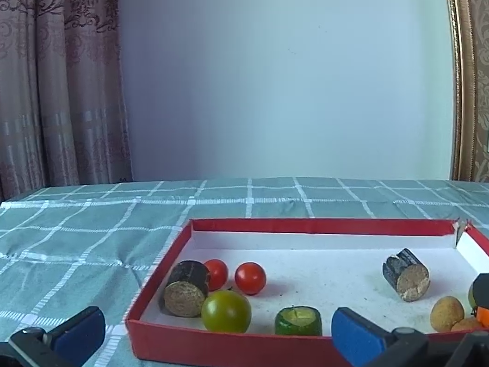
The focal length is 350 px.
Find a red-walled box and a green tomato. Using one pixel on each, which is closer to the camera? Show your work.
Red-walled box: at (322, 264), depth ≈ 32.9 cm
Green tomato: at (227, 309), depth ≈ 22.3 cm
Depths: 22.3 < 32.9
Closer to the camera: green tomato
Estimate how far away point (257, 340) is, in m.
0.189
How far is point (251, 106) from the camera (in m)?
1.155
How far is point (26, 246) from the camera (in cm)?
39.8
